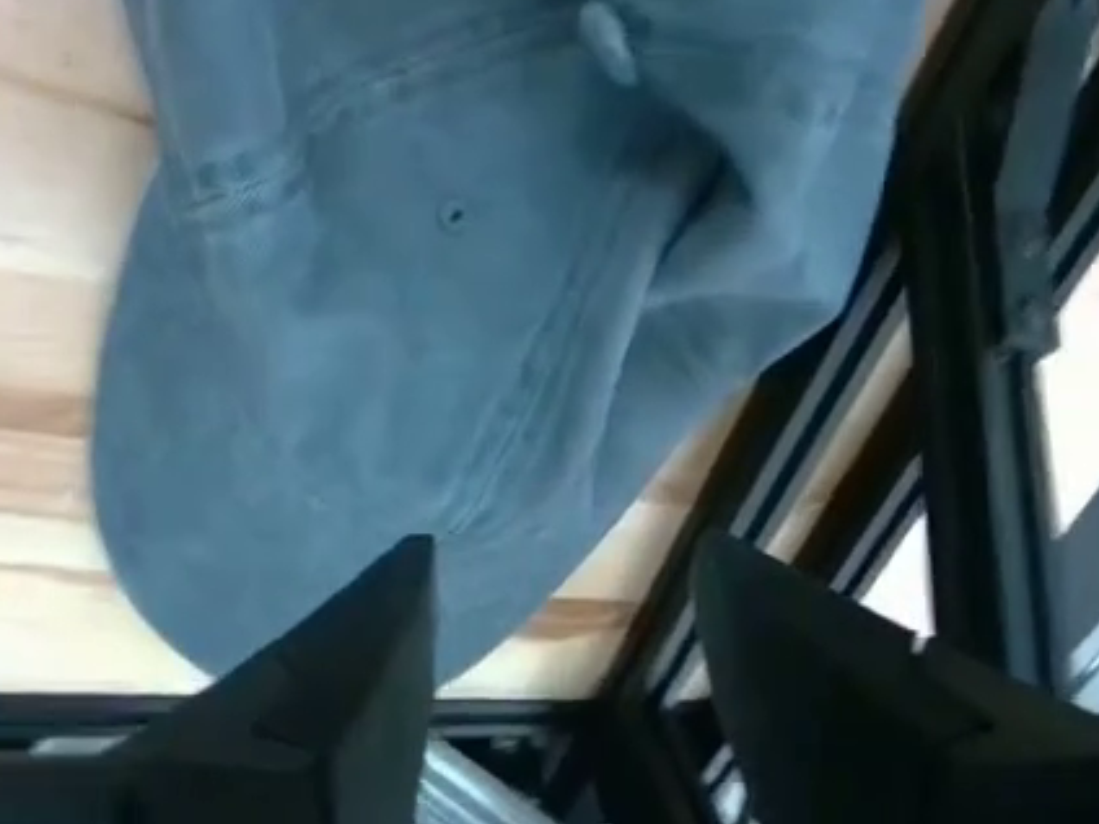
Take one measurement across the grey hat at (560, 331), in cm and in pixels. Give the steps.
True span ~ 18.0 cm
Edges: (107, 331), (812, 331)
Span in the image = 812 - 107 = 705 px
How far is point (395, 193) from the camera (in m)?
0.185
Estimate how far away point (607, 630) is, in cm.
35.6
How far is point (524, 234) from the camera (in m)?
0.188
